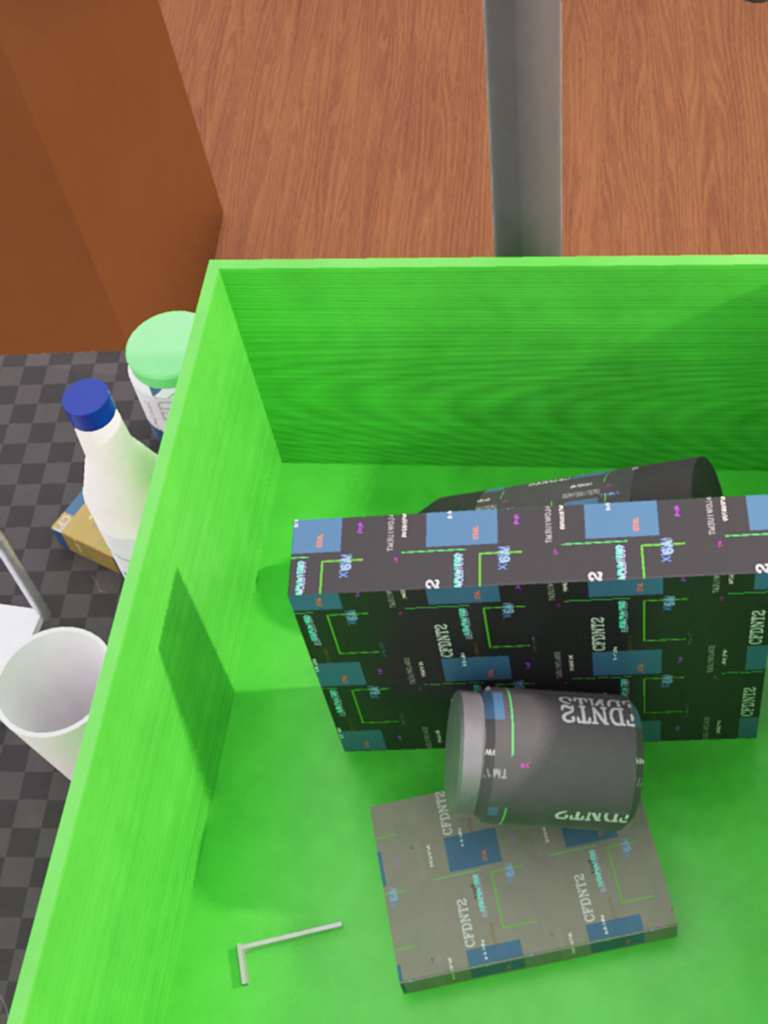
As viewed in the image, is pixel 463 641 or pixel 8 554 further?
pixel 8 554

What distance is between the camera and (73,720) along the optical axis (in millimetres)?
1060

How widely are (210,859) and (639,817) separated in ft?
0.929

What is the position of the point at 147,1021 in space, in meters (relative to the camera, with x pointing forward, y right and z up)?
(0.897, -0.142, -0.306)

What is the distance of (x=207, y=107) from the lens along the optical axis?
2843 millimetres

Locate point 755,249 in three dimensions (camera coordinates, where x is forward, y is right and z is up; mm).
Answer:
(2433, 605, 428)

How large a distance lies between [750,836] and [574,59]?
2105 millimetres

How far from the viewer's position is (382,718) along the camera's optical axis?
3.218ft

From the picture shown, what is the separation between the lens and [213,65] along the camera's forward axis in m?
2.914

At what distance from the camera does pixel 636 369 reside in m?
1.033

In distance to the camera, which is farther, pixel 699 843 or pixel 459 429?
pixel 459 429

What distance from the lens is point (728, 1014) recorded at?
887 mm

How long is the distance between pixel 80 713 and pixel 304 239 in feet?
5.437

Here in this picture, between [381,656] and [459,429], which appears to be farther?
[459,429]

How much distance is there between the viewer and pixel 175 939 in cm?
94.5

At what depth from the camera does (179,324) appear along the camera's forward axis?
1150 mm

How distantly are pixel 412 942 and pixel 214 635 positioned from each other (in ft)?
0.797
